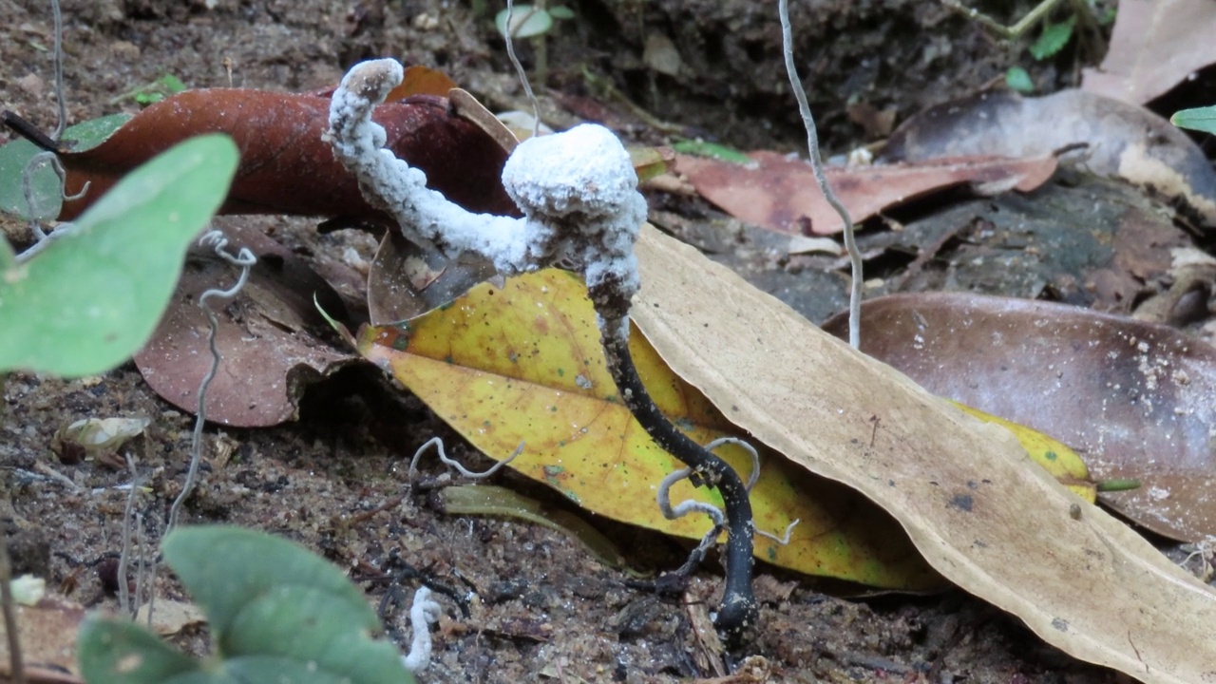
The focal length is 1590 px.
measured distance the reddish brown leaf seen at <296, 151> to the white powdery fungal cap seen at <570, 173> = 67 mm
